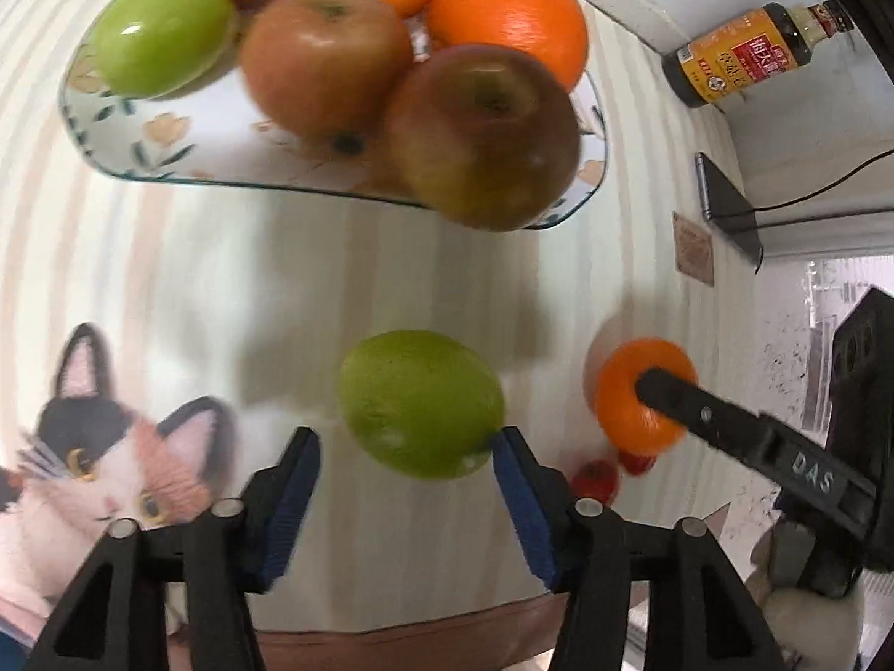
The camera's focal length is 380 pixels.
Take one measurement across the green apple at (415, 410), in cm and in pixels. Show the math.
Physical size ≈ 4.5 cm
Endpoints: (391, 466), (447, 337)
Size in the image = √((447 - 391)² + (466 - 337)²) = 141 px
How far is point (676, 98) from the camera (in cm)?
24.5
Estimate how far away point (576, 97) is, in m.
0.168
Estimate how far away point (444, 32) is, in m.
0.119
